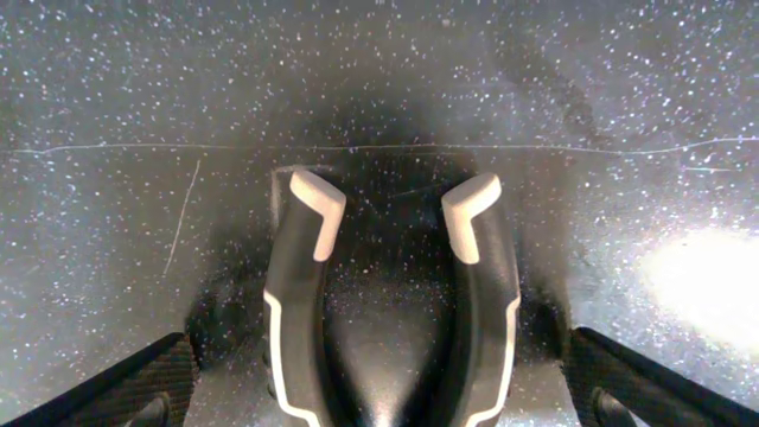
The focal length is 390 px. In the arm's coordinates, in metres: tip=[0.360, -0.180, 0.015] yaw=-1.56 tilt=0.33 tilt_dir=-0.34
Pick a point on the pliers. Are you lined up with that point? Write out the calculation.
Pliers: at (472, 389)
Going straight down, the gripper lands at: (372, 357)
Error right in the picture ≈ 0.022 m
Error up in the picture ≈ 0.000 m
Picture right, in the arm's axes = (cos(yaw), sin(yaw)) = (cos(-1.56), sin(-1.56)) = (0.011, -1.000)
Picture up, in the arm's axes = (-sin(yaw), cos(yaw)) = (1.000, 0.011)
Move = error right × picture right + error up × picture up = 0.022 × (0.011, -1.000) + 0.000 × (1.000, 0.011) = (0.000, -0.022) m
New position = tip + move = (0.360, -0.180) + (0.000, -0.022) = (0.360, -0.202) m
Length of the move = √(0.000² + (-0.022)²) = 0.022 m
Lined up (within 0.02 m)? 0.022 ≥ 0.02, so no
